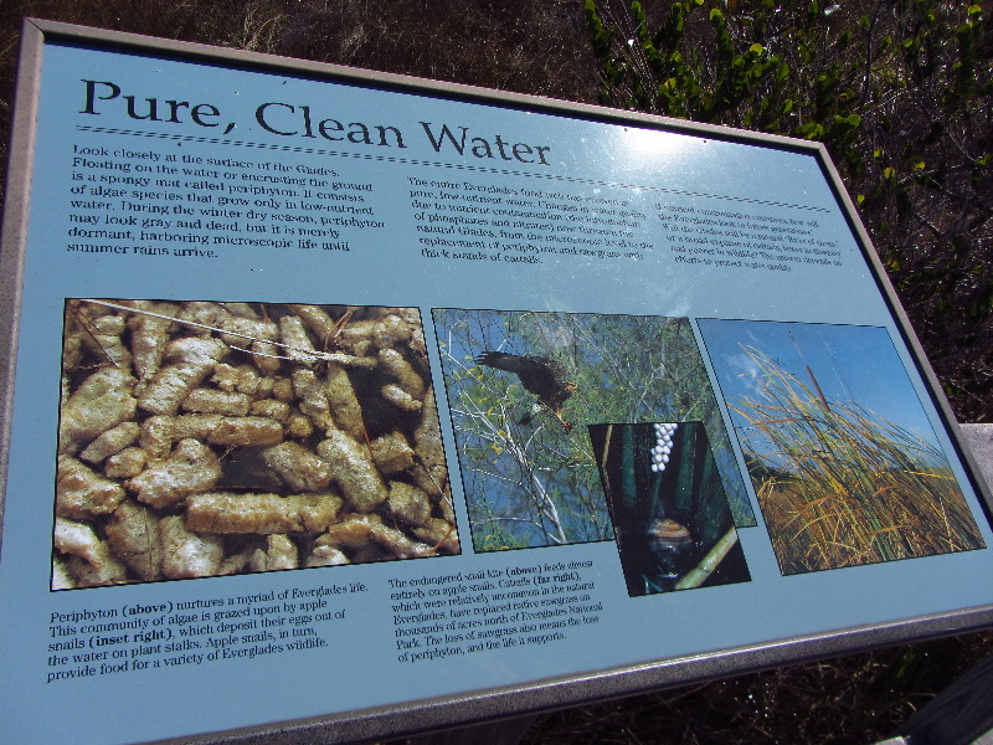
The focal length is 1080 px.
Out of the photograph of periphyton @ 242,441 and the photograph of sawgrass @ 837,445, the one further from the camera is the photograph of sawgrass.
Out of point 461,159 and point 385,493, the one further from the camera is point 461,159.
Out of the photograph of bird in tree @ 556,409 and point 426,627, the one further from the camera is the photograph of bird in tree @ 556,409.
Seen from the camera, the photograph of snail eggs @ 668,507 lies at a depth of 36.5 in.
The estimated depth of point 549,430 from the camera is 36.4 in.
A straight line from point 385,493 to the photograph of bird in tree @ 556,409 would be 7.0 in long.
